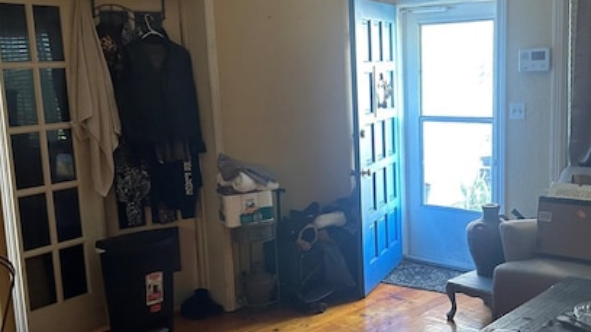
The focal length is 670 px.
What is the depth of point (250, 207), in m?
4.055
